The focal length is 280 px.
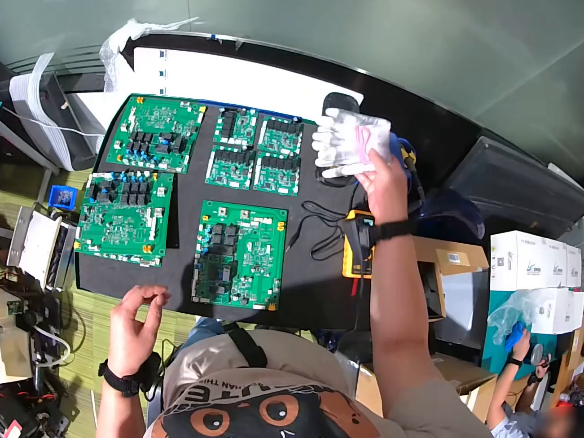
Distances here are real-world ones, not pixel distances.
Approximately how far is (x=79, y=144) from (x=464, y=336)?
207.3 centimetres

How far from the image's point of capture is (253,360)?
1.150 ft

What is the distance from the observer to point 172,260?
0.506 meters

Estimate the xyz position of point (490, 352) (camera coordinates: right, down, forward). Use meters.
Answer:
(0.727, 0.483, 0.724)

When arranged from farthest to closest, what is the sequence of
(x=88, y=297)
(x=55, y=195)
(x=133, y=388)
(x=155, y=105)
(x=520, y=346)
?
(x=88, y=297), (x=55, y=195), (x=520, y=346), (x=155, y=105), (x=133, y=388)

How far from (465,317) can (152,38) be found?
1632mm

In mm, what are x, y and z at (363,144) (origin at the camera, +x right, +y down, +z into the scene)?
(122, -129, 448)

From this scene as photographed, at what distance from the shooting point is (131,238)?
45.8 cm

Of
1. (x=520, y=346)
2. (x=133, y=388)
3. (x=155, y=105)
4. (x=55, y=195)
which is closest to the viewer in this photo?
(x=133, y=388)

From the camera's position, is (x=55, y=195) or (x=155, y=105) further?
(x=55, y=195)

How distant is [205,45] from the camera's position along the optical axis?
73.9 cm

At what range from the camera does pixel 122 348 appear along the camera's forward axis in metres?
0.275

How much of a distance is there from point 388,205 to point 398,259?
83mm

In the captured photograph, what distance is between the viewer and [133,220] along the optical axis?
0.471 metres

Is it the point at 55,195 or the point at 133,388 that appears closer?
the point at 133,388

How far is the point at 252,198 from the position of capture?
564mm

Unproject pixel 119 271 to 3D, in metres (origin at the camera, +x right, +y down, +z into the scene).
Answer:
(-0.354, 0.104, 0.478)

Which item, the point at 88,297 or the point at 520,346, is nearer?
the point at 520,346

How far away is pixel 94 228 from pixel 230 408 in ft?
1.405

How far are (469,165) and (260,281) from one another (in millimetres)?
799

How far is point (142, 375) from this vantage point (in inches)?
12.19

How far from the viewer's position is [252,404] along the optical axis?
0.225 m

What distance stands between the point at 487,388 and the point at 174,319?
1371mm
